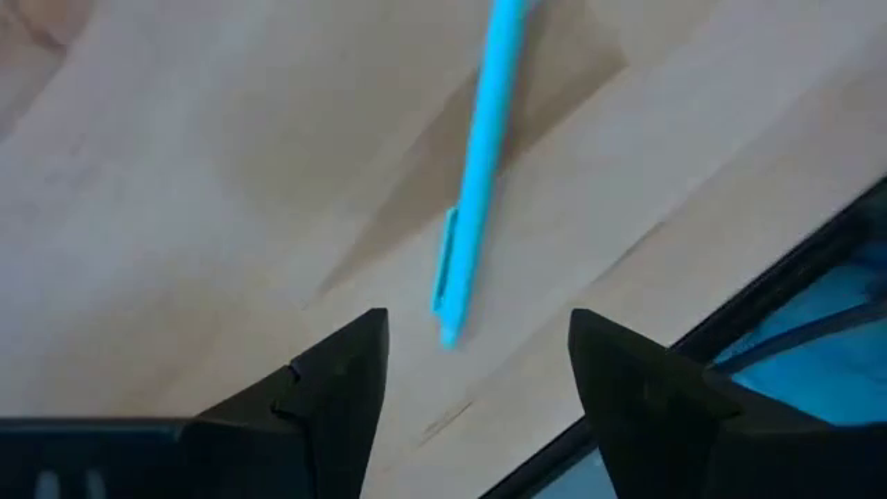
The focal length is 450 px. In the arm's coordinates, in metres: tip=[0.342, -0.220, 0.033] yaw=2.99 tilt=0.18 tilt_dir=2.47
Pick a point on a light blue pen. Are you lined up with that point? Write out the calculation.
Light blue pen: at (474, 182)
Where the gripper would land: (456, 251)
Error right in the picture ≈ 0.006 m
Error up in the picture ≈ 0.024 m
Picture right, in the arm's axes = (cos(yaw), sin(yaw)) = (cos(2.99), sin(2.99)) = (-0.989, 0.151)
Picture up, in the arm's axes = (-sin(yaw), cos(yaw)) = (-0.151, -0.989)
Move = error right · picture right + error up · picture up = 0.006 · (-0.989, 0.151) + 0.024 · (-0.151, -0.989) = (-0.010, -0.023) m
Target = tip + move = (0.342, -0.220) + (-0.010, -0.023) = (0.332, -0.243) m
Length of the move = √((-0.010)² + (-0.023)²) = 0.025 m
Lined up (within 0.02 m)? 0.025 ≥ 0.02, so no
